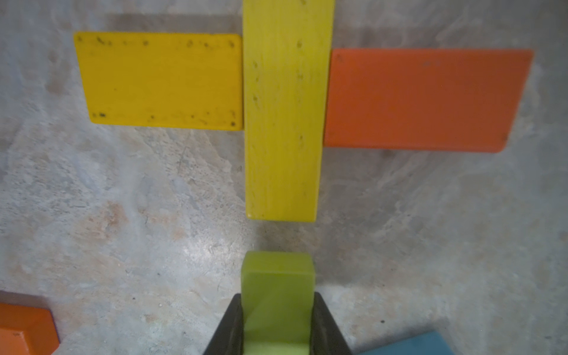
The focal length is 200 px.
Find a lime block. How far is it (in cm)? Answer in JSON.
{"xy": [277, 285], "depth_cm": 7.6}
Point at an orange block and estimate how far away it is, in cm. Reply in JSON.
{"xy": [421, 99], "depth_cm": 6.7}
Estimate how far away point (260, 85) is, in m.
0.07
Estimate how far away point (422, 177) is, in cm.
8.7
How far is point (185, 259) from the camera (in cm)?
10.8
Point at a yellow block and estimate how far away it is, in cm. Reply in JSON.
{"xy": [159, 81], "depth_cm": 7.2}
